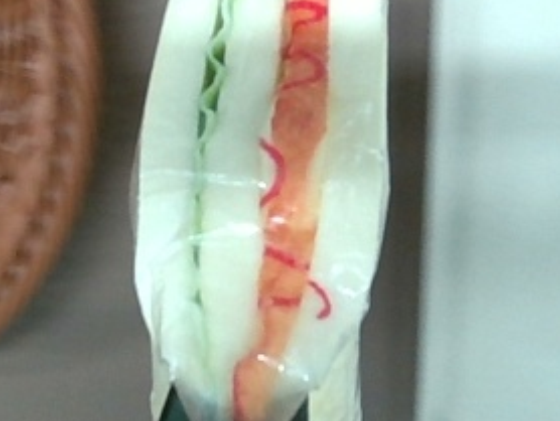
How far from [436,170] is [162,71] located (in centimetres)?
17.4

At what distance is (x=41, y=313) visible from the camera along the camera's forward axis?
0.35 meters

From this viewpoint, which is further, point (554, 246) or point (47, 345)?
point (47, 345)

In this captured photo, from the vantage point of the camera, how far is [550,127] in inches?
11.99

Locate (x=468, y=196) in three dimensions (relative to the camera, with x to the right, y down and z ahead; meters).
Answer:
(0.077, -0.006, 0.317)

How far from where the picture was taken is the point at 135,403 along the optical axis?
0.37 m

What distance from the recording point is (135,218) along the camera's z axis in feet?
0.52

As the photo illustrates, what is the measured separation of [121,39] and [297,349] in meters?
0.21

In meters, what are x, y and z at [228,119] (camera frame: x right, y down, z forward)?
(-0.010, -0.018, 0.152)

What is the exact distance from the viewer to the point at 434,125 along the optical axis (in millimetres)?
305

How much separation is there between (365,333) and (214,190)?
21.2cm

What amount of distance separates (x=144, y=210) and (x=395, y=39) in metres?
0.18

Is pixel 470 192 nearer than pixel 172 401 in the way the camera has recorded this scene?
No

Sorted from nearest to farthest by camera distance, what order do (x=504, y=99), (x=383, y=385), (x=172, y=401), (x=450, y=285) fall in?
(x=172, y=401) → (x=504, y=99) → (x=450, y=285) → (x=383, y=385)

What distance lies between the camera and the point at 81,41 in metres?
0.25

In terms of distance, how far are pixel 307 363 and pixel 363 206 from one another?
0.098 feet

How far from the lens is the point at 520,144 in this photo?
12.12 inches

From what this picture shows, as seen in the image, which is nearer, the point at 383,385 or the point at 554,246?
the point at 554,246

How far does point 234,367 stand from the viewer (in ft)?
0.43

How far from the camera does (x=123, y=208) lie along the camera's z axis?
13.13 inches

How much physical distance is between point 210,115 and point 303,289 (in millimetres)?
41

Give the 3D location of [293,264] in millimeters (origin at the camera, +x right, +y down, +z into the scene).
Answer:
(2, 9, 139)

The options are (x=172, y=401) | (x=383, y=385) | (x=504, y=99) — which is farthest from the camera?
(x=383, y=385)
